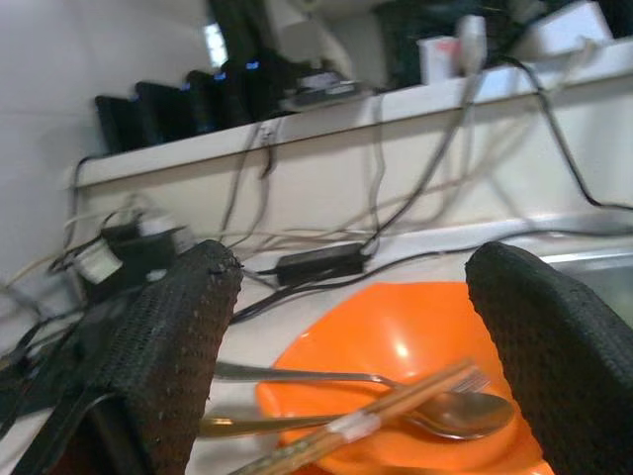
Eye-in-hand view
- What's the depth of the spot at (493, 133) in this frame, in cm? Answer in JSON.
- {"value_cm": 54.5}
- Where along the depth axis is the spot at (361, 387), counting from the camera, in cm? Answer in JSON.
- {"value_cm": 26.5}
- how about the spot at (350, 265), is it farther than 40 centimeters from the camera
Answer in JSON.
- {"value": true}
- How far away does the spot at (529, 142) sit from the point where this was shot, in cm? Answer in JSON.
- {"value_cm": 53.9}
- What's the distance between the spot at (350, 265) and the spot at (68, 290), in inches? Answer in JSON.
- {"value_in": 18.6}
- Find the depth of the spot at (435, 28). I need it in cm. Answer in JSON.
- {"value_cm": 56.0}
